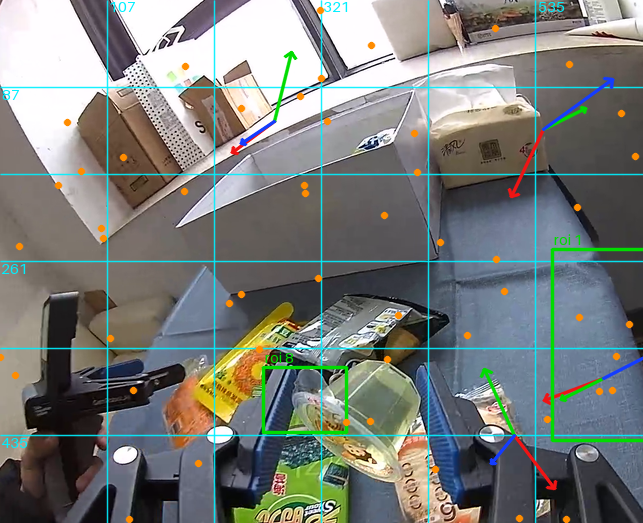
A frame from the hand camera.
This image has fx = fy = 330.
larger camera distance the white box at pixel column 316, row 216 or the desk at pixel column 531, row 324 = The white box
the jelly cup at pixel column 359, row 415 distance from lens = 9.3 centimetres
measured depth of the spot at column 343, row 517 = 14.4 centimetres
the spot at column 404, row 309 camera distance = 22.6 centimetres
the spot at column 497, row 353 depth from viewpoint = 19.4 centimetres
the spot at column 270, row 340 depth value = 27.7 centimetres
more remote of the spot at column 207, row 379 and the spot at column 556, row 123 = The spot at column 556, row 123
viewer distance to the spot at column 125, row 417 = 34.9 centimetres
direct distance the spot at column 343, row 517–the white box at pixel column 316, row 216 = 24.8 centimetres
